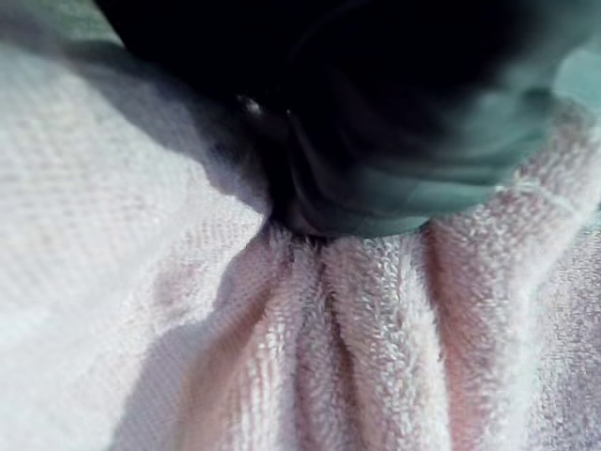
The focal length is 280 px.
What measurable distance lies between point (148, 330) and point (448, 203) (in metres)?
0.079

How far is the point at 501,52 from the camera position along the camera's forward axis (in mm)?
41

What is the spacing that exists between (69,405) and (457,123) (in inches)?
4.09

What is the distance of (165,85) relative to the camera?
0.074m

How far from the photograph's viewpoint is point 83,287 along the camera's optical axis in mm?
61

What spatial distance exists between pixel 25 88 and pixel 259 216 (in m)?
0.050

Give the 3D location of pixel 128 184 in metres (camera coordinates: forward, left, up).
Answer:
(0.064, 0.040, 0.011)

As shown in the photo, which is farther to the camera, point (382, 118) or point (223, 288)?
point (223, 288)

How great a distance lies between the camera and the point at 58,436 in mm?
65

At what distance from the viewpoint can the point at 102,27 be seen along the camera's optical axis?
77mm

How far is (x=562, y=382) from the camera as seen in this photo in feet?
0.294

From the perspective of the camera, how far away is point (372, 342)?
0.067m

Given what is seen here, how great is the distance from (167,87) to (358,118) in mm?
51

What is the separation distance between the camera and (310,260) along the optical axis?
7.7cm

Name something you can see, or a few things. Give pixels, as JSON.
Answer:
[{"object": "cloth", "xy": [376, 356]}]

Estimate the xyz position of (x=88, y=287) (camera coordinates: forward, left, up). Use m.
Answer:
(0.062, 0.047, -0.011)
